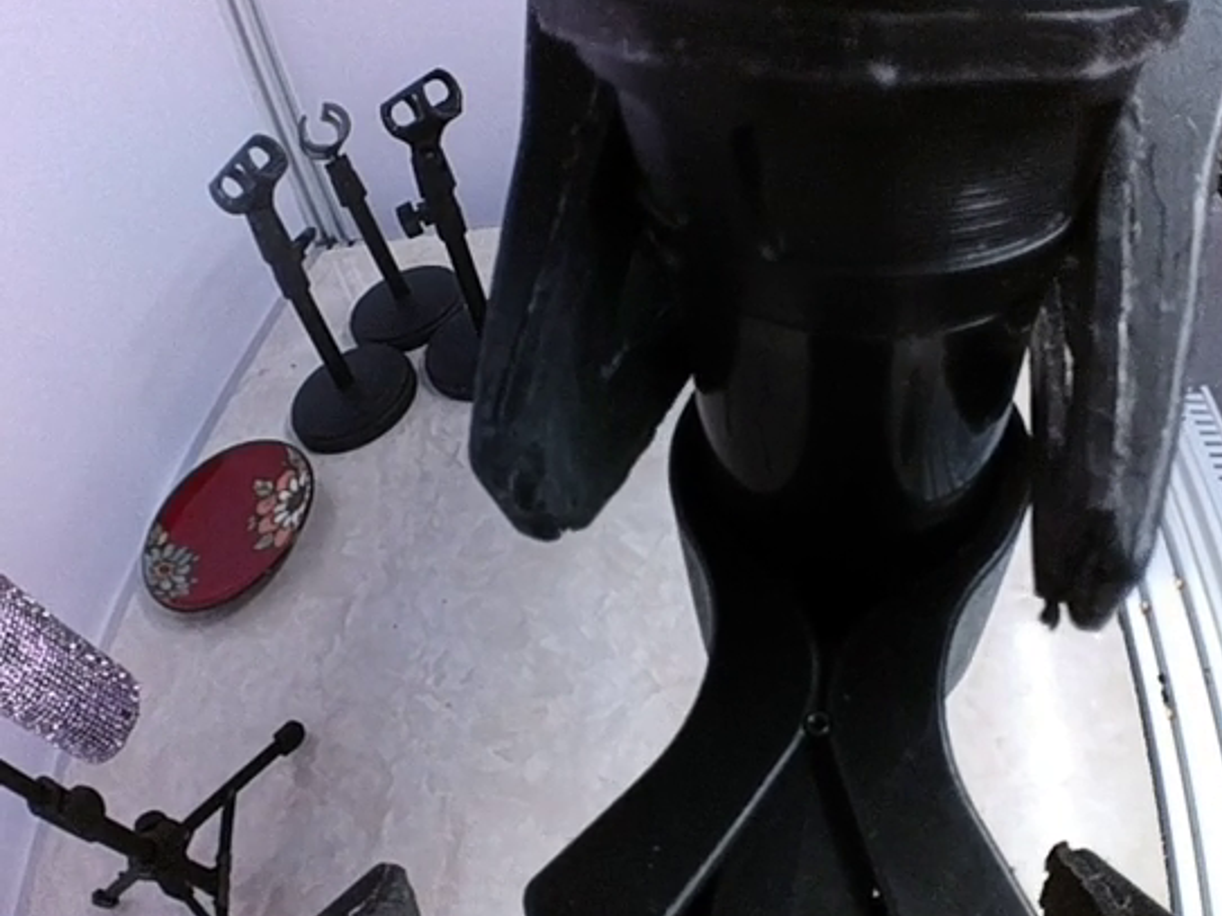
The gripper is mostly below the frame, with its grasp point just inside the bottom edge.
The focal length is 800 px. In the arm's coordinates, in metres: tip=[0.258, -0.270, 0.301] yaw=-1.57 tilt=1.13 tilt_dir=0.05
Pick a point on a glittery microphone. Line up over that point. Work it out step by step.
Glittery microphone: pixel (61, 687)
Going straight down, the gripper lands at: (732, 907)
Offset right in the picture ~ -0.210 m
Offset up in the picture ~ 0.054 m
Picture right, in the arm's axes = (cos(yaw), sin(yaw)) = (cos(-1.57), sin(-1.57)) = (0.001, -1.000)
Picture up, in the arm's axes = (-sin(yaw), cos(yaw)) = (1.000, 0.001)
Move = offset right * picture right + offset up * picture up = -0.210 * (0.001, -1.000) + 0.054 * (1.000, 0.001) = (0.054, 0.210) m
Goal = tip + move = (0.258, -0.270) + (0.054, 0.210) = (0.312, -0.060) m
Distance to move = sqrt(0.054**2 + 0.210**2) = 0.217 m
Already lined up (within 0.02 m)? 0.217 >= 0.02, so no
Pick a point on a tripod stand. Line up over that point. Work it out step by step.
Tripod stand: pixel (158, 845)
Going straight down, the gripper lands at: (732, 907)
Offset right in the picture ~ -0.310 m
Offset up in the picture ~ 0.043 m
Picture right, in the arm's axes = (cos(yaw), sin(yaw)) = (cos(-1.57), sin(-1.57)) = (0.001, -1.000)
Picture up, in the arm's axes = (-sin(yaw), cos(yaw)) = (1.000, 0.001)
Move = offset right * picture right + offset up * picture up = -0.310 * (0.001, -1.000) + 0.043 * (1.000, 0.001) = (0.043, 0.310) m
Goal = tip + move = (0.258, -0.270) + (0.043, 0.310) = (0.301, 0.040) m
Distance to move = sqrt(0.043**2 + 0.310**2) = 0.313 m
Already lined up (within 0.02 m)? 0.313 >= 0.02, so no
